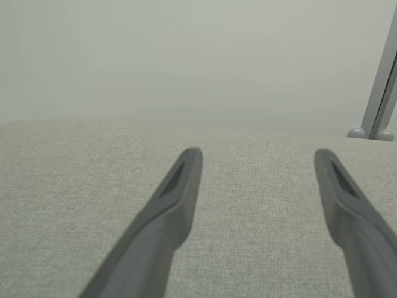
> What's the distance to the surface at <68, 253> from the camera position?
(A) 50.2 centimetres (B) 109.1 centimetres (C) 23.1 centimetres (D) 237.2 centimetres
(C)
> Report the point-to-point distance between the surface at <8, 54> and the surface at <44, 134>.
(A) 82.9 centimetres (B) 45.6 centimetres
(B)
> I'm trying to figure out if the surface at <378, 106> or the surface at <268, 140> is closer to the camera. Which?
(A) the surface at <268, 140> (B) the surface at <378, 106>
(A)
